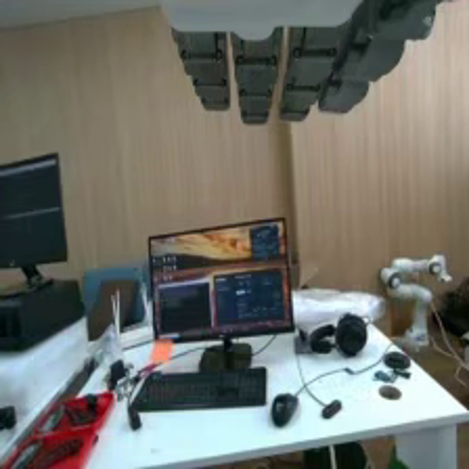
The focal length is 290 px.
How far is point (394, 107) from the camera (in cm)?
260.8
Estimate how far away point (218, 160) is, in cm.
273.1
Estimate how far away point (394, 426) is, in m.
0.73
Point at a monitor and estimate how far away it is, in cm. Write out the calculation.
Position in the image: (225, 281)
Endpoints: (153, 287), (287, 275)
Span in the image = sqrt((287 - 153)**2 + (287 - 275)**2) = 135 px
Physical span ~ 51.9 cm
Depth = focal length * physical span / span in the image = 290 * 51.9 / 135 = 111.5 cm
